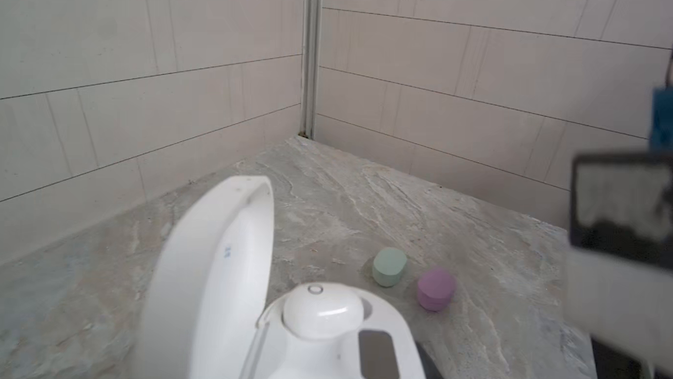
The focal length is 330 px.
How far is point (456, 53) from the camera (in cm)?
67.6
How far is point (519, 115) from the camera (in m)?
0.65
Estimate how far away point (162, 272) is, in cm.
6.6
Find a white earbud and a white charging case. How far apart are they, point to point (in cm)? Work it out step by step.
White earbud: at (310, 310), depth ~ 8.1 cm
White charging case: at (304, 371), depth ~ 7.1 cm
Difference in the image plane ~ 0.8 cm
Depth difference = 8.1 - 7.1 = 1.0 cm
Total distance = sqrt(difference in the image plane**2 + depth difference**2) = sqrt(0.8**2 + 1.0**2) = 1.3 cm
